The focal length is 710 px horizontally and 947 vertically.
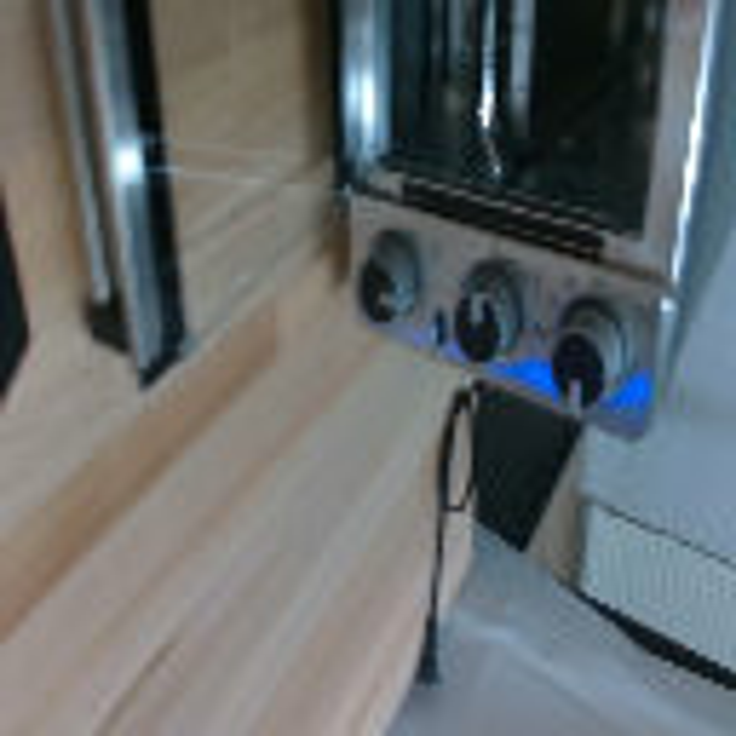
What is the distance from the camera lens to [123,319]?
12.21 inches

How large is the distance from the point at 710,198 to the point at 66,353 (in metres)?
0.33

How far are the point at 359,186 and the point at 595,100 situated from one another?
17.9cm

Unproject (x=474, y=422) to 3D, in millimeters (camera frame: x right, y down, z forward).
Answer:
(112, 45, 755)

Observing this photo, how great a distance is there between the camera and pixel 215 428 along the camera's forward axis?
0.41 metres

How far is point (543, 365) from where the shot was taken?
1.294ft

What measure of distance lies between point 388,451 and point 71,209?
340mm

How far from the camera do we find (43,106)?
0.957ft

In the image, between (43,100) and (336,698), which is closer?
(43,100)

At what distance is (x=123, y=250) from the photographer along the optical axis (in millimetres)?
294

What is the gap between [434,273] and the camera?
1.385 feet

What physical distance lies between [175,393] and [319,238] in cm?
13.1

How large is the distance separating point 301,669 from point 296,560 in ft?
0.25

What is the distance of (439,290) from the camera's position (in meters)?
0.42

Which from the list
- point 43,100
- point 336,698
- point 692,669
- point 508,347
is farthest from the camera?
point 692,669

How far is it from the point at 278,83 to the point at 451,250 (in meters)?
0.12

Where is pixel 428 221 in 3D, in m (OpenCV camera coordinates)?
(0.035, -0.063, 0.415)

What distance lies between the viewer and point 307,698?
1.814ft

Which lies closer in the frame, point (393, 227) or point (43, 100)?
point (43, 100)

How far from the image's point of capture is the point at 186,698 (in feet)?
1.41

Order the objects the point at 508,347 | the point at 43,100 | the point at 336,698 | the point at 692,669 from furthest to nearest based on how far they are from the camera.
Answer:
the point at 692,669
the point at 336,698
the point at 508,347
the point at 43,100

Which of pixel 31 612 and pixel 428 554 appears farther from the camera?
pixel 428 554

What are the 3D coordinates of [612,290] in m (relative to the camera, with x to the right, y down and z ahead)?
(0.125, -0.029, 0.366)
